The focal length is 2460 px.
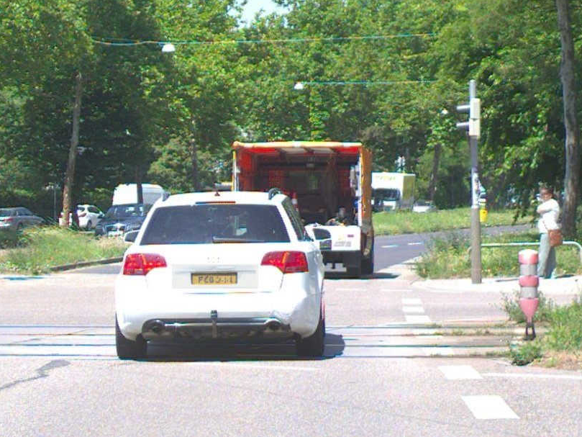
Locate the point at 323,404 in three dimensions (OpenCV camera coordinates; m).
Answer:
(0.21, 1.21, 16.13)

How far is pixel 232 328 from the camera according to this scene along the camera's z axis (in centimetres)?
1958

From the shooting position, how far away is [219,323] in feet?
64.2

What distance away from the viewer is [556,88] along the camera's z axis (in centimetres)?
6116

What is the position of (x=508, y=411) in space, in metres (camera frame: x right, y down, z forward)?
(1.35, 1.19, 15.33)

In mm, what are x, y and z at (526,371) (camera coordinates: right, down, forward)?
(1792, 1160, 18841)

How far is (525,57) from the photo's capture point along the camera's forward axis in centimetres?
6019

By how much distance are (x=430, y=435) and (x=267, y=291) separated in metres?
5.79

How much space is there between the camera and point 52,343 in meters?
23.7

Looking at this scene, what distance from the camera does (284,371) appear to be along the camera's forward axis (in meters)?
19.1

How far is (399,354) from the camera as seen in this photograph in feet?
70.4

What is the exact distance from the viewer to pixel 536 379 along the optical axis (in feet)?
58.4

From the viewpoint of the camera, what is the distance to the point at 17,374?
19.2m
